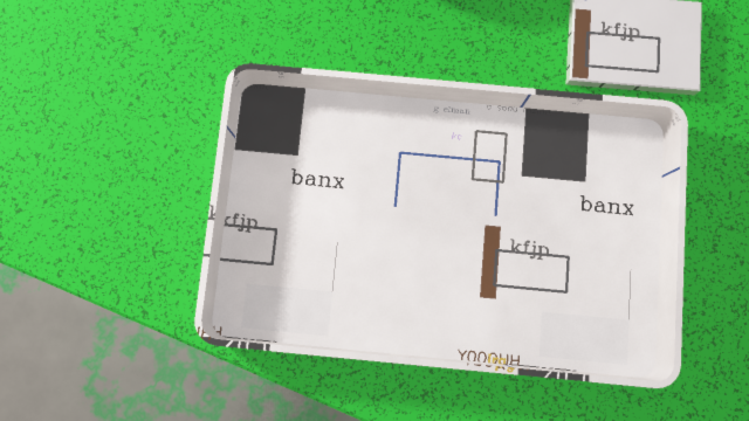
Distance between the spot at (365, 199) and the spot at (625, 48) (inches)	7.3
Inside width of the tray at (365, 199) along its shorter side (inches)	6.1
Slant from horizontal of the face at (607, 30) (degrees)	0
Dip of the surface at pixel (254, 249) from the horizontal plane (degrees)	0
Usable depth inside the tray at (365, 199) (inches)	1.0
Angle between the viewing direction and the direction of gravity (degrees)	9
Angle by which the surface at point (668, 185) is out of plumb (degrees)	0
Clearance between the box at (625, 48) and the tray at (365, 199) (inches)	0.6
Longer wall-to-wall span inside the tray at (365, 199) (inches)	10.2
